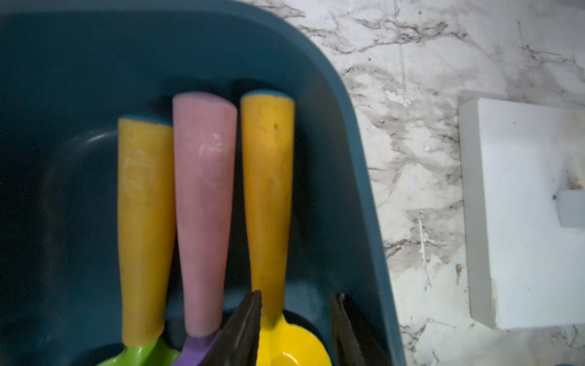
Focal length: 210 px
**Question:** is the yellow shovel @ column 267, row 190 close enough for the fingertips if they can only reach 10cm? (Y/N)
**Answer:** Y

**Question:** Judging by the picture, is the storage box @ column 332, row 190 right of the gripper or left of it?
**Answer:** Right

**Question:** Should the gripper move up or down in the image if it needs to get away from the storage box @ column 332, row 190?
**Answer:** Down

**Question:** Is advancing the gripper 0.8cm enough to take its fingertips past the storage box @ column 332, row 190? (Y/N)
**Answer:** N

